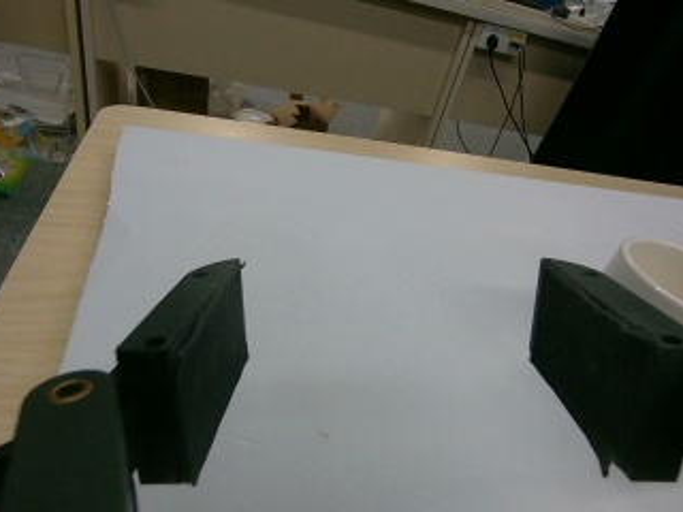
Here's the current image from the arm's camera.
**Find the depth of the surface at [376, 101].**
approx. 163.4 cm

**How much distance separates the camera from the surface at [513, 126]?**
approx. 176.1 cm

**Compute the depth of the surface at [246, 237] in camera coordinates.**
approx. 26.4 cm

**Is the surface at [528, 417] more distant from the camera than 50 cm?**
no

